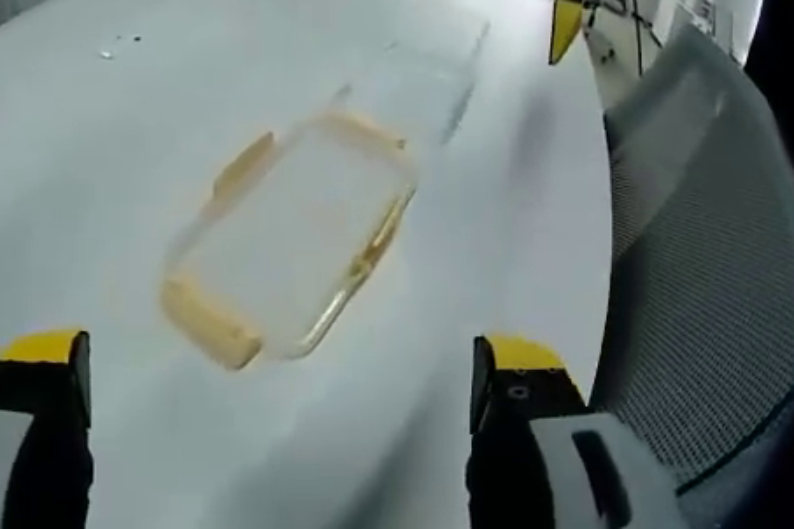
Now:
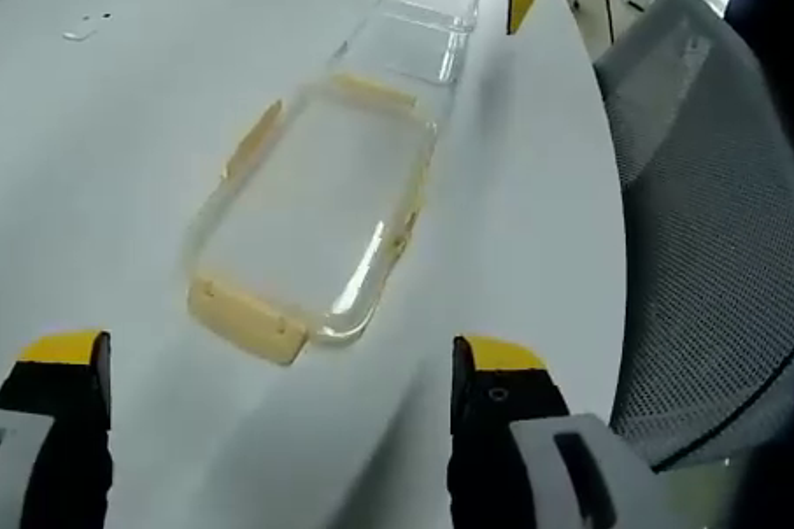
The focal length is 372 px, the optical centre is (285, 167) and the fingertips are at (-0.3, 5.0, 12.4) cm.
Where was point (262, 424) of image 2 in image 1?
[215, 423]
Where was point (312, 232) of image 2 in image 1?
[285, 253]
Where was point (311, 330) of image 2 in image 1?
[266, 340]
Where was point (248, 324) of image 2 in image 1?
[207, 327]
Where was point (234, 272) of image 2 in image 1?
[208, 282]
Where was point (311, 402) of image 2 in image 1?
[256, 405]
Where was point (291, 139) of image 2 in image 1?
[281, 169]
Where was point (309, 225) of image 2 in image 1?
[283, 247]
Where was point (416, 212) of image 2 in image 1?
[380, 246]
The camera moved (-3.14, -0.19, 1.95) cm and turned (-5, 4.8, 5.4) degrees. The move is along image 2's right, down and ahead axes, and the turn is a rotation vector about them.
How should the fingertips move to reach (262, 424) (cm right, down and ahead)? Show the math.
Match in image 1: (215, 423)
Lens distortion: too large to triangulate
Depth ≈ 14.2 cm
Right of the camera ≈ -1.1 cm
Down from the camera ≈ 11.9 cm
From the fingertips = (right, down, depth) − fingertips = (-1.1, 11.9, 14.2) − (-0.3, 5.0, 12.4) = (-0.8, 6.9, 1.8) cm
Between the fingers? no
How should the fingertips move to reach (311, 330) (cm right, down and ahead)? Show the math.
Match in image 1: (266, 340)
Lens distortion: small
Without the rotation = (266, 340) rotated by (5, -4.8, -5.4) degrees = (250, 305)
Disparity in x = 250 − 311 = -61 px
Pixels from centre = 250 − 285 = -35 px
Depth = (focal length × move right − pixels from centre × move ahead) ÷ disparity = (372 × (-3.14) − (-35) × 1.95) ÷ (-61) = (-1168.08 − (-68.25)) ÷ (-61) = -1099.83 ÷ (-61) = 18.0 cm
Right of the camera ≈ 1.4 cm
Down from the camera ≈ 8.5 cm
From the fingertips = (right, down, depth) − fingertips = (1.4, 8.5, 18.0) − (-0.3, 5.0, 12.4) = (1.7, 3.5, 5.6) cm
Between the fingers? no
